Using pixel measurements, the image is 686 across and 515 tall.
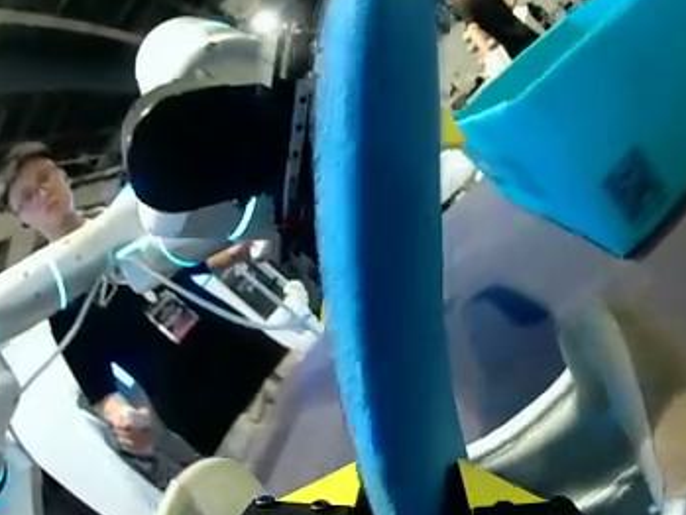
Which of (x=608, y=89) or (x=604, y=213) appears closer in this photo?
(x=608, y=89)

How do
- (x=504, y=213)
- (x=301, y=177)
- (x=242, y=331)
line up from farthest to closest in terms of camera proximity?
1. (x=242, y=331)
2. (x=504, y=213)
3. (x=301, y=177)

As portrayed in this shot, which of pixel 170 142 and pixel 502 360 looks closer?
pixel 170 142

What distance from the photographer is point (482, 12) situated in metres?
2.619

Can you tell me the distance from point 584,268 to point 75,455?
129.72 inches

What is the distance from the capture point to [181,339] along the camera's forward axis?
3.012 ft

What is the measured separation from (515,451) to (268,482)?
0.552m

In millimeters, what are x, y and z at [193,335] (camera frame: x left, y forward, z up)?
(362, 936, -174)

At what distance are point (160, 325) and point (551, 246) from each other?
33.50 inches

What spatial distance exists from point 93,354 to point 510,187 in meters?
0.886

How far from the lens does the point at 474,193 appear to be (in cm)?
74.5

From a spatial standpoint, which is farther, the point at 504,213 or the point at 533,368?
the point at 504,213

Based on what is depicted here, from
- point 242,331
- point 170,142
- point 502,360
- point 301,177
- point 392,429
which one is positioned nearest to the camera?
point 392,429

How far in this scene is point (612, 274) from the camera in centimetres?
25.6

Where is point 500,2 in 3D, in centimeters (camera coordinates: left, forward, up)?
(-110.1, 262.4, 203.8)

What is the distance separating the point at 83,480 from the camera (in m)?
2.206

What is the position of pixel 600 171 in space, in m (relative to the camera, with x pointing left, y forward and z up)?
(-0.169, 0.236, 0.063)

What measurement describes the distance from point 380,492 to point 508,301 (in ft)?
1.069

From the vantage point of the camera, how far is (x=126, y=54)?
489.2 centimetres

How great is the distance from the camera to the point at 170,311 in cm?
93.0

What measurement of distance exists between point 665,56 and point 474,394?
1.002ft

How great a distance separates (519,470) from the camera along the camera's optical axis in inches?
4.54

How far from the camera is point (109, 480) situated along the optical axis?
7.818 feet
